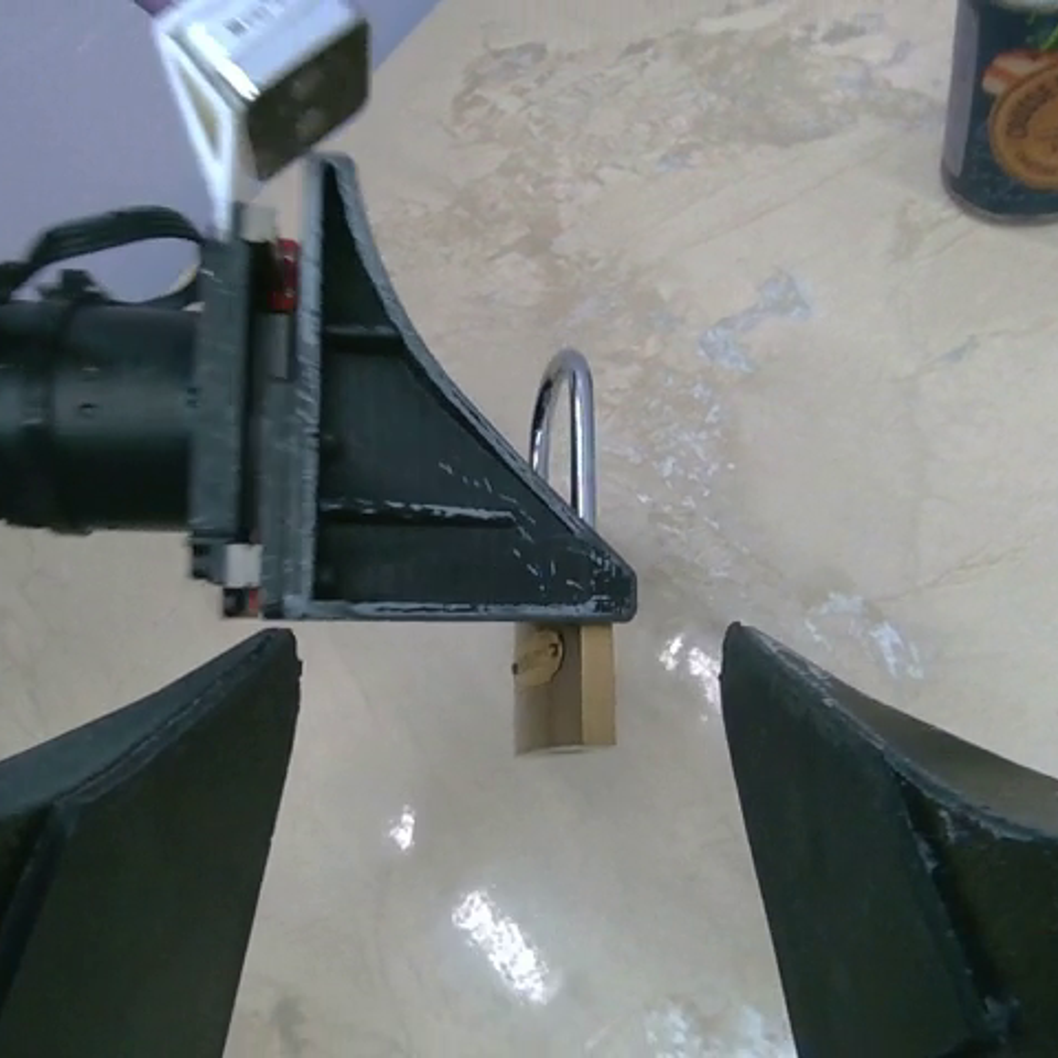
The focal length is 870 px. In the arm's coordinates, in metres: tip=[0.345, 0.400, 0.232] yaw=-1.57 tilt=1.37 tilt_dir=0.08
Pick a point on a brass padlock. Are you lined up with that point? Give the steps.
Brass padlock: pixel (563, 671)
Spot straight below the gripper: (605, 737)
Offset right in the picture ≈ -0.009 m
Offset up in the picture ≈ 0.016 m
Picture right, in the arm's axes = (cos(yaw), sin(yaw)) = (cos(-1.57), sin(-1.57)) = (0.001, -1.000)
Picture up, in the arm's axes = (-sin(yaw), cos(yaw)) = (1.000, 0.001)
Move = offset right × picture right + offset up × picture up = -0.009 × (0.001, -1.000) + 0.016 × (1.000, 0.001) = (0.016, 0.009) m
Goal = tip + move = (0.345, 0.400) + (0.016, 0.009) = (0.361, 0.409) m
Length of the move = √(0.016² + 0.009²) = 0.018 m
Lined up (within 0.02 m)? 0.018 < 0.02, so yes
